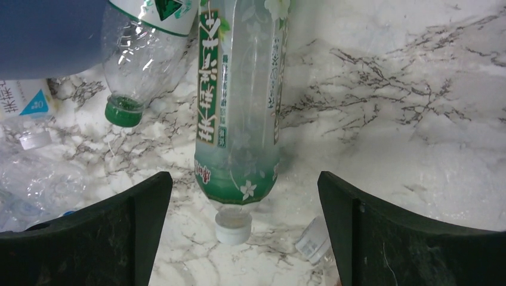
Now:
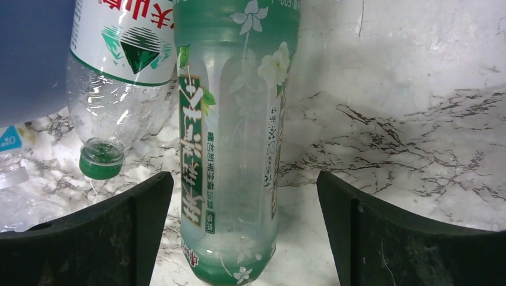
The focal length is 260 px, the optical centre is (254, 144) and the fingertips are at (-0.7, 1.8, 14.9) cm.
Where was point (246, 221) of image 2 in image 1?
[252, 138]
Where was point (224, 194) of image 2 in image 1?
[234, 111]
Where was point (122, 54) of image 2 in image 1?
[152, 2]
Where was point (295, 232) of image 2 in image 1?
[294, 170]
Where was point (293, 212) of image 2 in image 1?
[292, 151]
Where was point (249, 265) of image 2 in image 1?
[254, 180]
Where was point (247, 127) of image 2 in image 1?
[255, 52]
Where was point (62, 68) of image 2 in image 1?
[98, 21]
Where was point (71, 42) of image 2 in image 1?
out of view
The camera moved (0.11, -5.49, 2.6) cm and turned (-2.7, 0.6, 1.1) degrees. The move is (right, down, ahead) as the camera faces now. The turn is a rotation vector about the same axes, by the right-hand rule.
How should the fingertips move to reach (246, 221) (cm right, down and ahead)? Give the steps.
In image 1: (252, 138)
Lens distortion: small
With the camera's turn undone = (252, 138) rotated by (2.7, -0.6, -1.1) degrees = (249, 126)
Parallax in y = 126 - 221 = -95 px
Pixels from centre = 126 - 144 = -18 px
Depth = (focal length · move down - pixels from centre · move ahead) / parallax = (260 · (-5.49) - (-18) · 2.6) / (-95) = (-1427.4 - (-46.8)) / (-95) = -1380.6 / (-95) = 14.5 cm
Right of the camera = (x - centre x) · depth / focal length = (246 - 254) · 14.5 / 260 = -0.4 cm
Down from the camera = (y - centre y) · depth / focal length = (221 - 144) · 14.5 / 260 = 4.3 cm
From the fingertips = (right, down, depth) - fingertips = (-0.4, 4.3, 14.5) - (-0.7, 1.8, 14.9) = (0.3, 2.5, -0.4) cm
Between the fingers? maybe
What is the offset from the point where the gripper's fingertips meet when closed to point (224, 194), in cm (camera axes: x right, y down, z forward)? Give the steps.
In image 1: (234, 111)
Lens distortion: small
With the camera's turn undone = (234, 111) rotated by (2.7, -0.6, -1.1) degrees = (230, 99)
Parallax in y = 99 - 194 = -95 px
Pixels from centre = 99 - 144 = -45 px
Depth = (focal length · move down - pixels from centre · move ahead) / parallax = (260 · (-5.49) - (-45) · 2.6) / (-95) = (-1427.4 - (-117)) / (-95) = -1310.4 / (-95) = 13.8 cm
Right of the camera = (x - centre x) · depth / focal length = (224 - 254) · 13.8 / 260 = -1.6 cm
Down from the camera = (y - centre y) · depth / focal length = (194 - 144) · 13.8 / 260 = 2.7 cm
From the fingertips = (right, down, depth) - fingertips = (-1.6, 2.7, 13.8) - (-0.7, 1.8, 14.9) = (-0.9, 0.9, -1.1) cm
Between the fingers? yes
